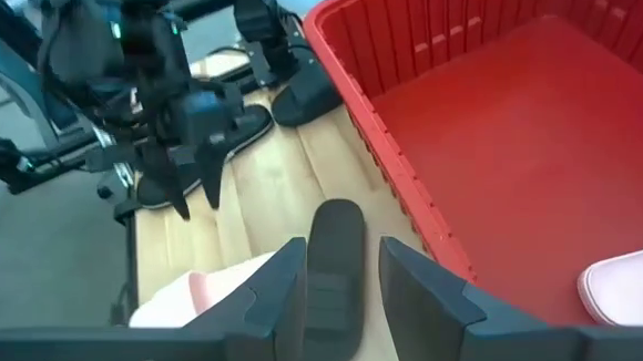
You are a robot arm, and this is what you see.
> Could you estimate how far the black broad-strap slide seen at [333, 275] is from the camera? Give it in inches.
Looking through the camera, the black broad-strap slide seen at [333, 275] is about 17.2 in away.
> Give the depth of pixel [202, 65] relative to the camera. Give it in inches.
Seen from the camera, pixel [202, 65] lies at a depth of 33.1 in.
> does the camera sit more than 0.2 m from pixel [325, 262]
yes
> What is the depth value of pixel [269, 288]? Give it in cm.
From the lens, pixel [269, 288] is about 7.1 cm away.
